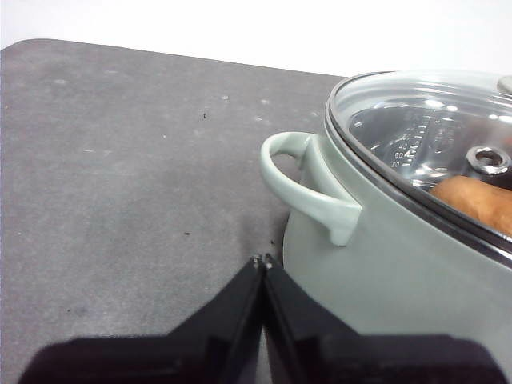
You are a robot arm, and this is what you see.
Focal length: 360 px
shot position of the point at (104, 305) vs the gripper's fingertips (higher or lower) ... Lower.
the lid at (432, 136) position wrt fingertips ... 14.1 cm to the right, then 0.9 cm up, then 18.4 cm forward.
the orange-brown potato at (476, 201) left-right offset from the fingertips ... 13.7 cm to the right.
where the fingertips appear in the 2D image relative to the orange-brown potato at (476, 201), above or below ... Below.
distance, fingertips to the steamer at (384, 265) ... 6.3 cm.
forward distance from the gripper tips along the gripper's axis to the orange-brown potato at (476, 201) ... 10.1 cm.
